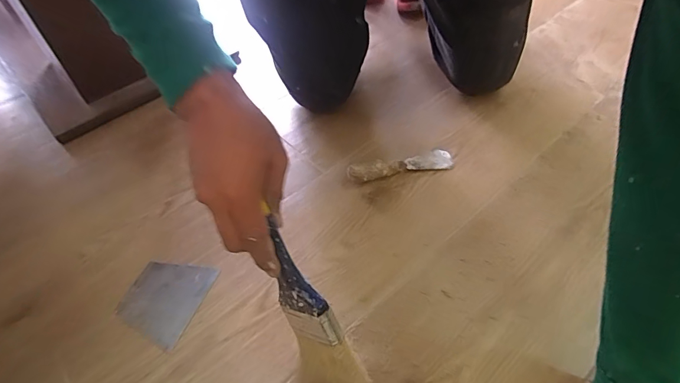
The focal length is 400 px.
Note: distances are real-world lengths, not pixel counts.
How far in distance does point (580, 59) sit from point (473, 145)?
0.33 m

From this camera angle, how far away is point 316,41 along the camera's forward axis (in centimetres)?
60.5

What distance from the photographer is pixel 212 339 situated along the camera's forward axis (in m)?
0.45

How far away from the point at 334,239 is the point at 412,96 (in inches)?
13.03

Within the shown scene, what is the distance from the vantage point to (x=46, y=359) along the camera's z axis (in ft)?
1.49

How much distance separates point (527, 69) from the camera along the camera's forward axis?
74.5 cm

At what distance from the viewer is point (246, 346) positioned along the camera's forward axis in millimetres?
446

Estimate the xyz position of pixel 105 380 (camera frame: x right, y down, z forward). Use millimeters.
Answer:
(-252, 203, 433)

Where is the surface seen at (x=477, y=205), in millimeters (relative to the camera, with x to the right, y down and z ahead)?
(188, 19, 551)

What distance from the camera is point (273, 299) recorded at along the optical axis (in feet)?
1.56

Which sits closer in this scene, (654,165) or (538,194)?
(654,165)

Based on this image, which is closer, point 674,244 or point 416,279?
point 674,244

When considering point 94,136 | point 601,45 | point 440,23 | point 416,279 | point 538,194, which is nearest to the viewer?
point 416,279

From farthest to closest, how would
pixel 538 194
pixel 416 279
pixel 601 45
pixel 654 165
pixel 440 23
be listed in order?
pixel 601 45 > pixel 440 23 > pixel 538 194 > pixel 416 279 > pixel 654 165

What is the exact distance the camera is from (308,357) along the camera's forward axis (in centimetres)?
39.7

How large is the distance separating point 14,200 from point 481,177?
720 millimetres

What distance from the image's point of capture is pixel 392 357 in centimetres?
42.3

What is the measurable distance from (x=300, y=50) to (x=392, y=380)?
18.33 inches

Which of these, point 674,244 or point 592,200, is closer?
point 674,244

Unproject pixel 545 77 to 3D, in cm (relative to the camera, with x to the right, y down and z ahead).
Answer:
(37.1, -20.6, 72.5)

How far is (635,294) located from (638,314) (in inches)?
0.63

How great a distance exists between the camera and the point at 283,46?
2.004ft

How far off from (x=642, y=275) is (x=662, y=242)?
0.097 feet
